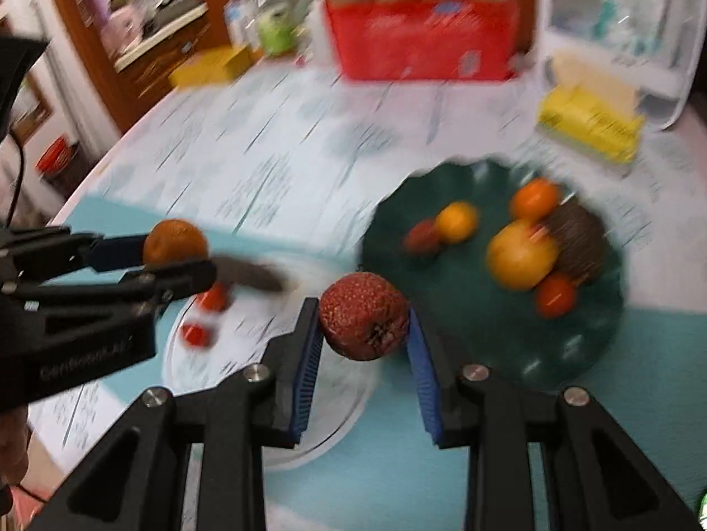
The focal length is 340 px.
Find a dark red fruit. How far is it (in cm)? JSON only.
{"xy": [364, 314], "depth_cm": 11.1}
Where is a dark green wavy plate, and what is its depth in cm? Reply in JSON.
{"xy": [501, 327], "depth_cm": 24.4}
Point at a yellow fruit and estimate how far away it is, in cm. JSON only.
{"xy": [522, 253], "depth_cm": 23.1}
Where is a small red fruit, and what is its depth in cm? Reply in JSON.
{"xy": [556, 294], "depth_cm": 23.0}
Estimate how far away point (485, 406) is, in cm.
6.5
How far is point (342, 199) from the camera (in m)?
0.37
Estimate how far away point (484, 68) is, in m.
0.47
